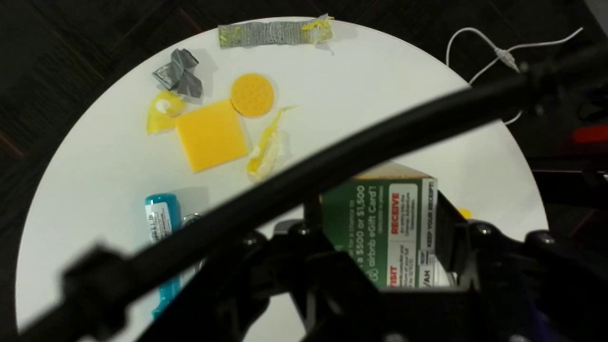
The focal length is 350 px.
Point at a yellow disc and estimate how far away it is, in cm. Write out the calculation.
Position in the image: (252, 95)
Opposite edges: (251, 73), (251, 117)
Apparent size = 117 - 73 = 44 px
Actual size ≈ 4.7 cm
Depth = focal length × actual size / apparent size = 350 × 4.7 / 44 = 37.4 cm
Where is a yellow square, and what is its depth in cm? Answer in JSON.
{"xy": [212, 135], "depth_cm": 37.9}
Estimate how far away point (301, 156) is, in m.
0.394
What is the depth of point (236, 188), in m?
0.386
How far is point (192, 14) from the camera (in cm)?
107.4
